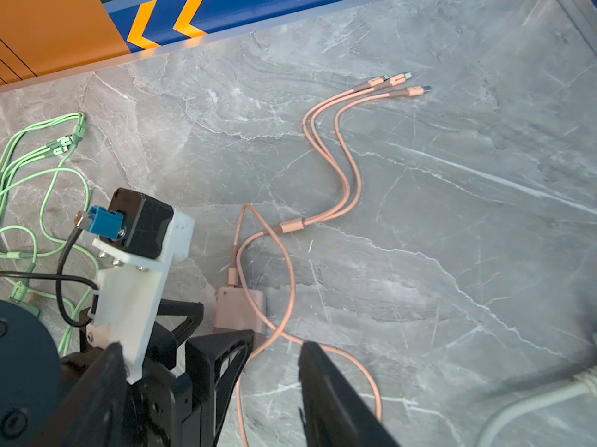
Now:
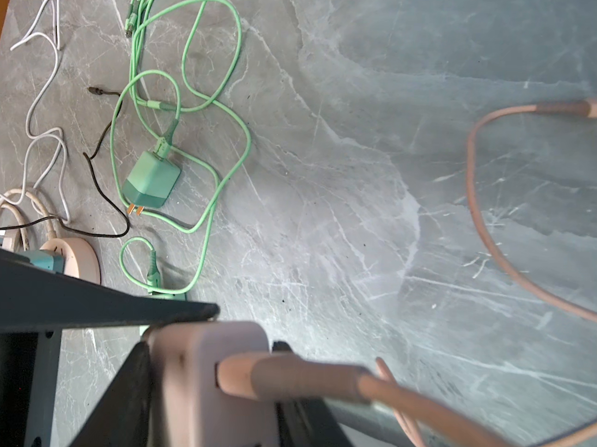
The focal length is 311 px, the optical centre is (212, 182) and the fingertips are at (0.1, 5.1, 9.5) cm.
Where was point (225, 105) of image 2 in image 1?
[78, 245]
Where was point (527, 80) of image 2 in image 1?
[251, 202]
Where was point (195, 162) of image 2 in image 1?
[53, 299]
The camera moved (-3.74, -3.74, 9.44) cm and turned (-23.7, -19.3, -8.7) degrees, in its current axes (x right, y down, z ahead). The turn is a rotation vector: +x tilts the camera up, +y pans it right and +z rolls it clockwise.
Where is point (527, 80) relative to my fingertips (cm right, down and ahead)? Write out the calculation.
In image 1: (251, 202)
Lens distortion: small
Corrected for the turn = (251, 202) rotated by (23.7, 19.3, 8.7) degrees = (381, 79)
Parallax in x = 381 - 527 = -146 px
Pixels from centre = 381 - 212 = 169 px
Depth = (focal length * move right - pixels from centre * move ahead) / parallax = (311 * (-3.74) - 169 * 9.44) / (-146) = (-1163.14 - 1595.36) / (-146) = -2758.5 / (-146) = 18.9 cm
Right of the camera ~ 19.3 cm
Down from the camera ~ -5.8 cm
From the fingertips = (right, down, depth) - fingertips = (19.3, -5.8, 18.9) - (0.1, 5.1, 9.5) = (19.2, -10.9, 9.4) cm
Would the fingertips close on that exact spot? no
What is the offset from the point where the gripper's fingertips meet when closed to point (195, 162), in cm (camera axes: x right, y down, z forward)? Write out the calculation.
In image 1: (53, 299)
Lens distortion: small
Corrected for the turn = (53, 299) rotated by (23.7, 19.3, 8.7) degrees = (171, 146)
Parallax in x = 171 - 195 = -24 px
Pixels from centre = 171 - 212 = -41 px
Depth = (focal length * move right - pixels from centre * move ahead) / parallax = (311 * (-3.74) - (-41) * 9.44) / (-24) = (-1163.14 - (-387.04)) / (-24) = -776.1 / (-24) = 32.3 cm
Right of the camera = (x - centre x) * depth / focal length = (195 - 212) * 32.3 / 311 = -1.8 cm
Down from the camera = (y - centre y) * depth / focal length = (162 - 182) * 32.3 / 311 = -2.1 cm
From the fingertips = (right, down, depth) - fingertips = (-1.8, -2.1, 32.3) - (0.1, 5.1, 9.5) = (-1.9, -7.2, 22.8) cm
Would the fingertips close on that exact spot? no
